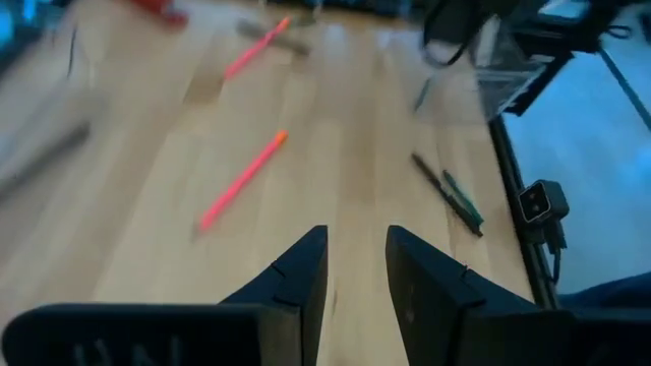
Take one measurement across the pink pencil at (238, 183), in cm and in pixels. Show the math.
True span ≈ 17.5 cm
Edges: (199, 229), (284, 131)
Apparent span = √((284 - 199)² + (229 - 131)²) = 130 px
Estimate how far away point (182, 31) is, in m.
0.57
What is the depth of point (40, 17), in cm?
52.8
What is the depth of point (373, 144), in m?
0.48
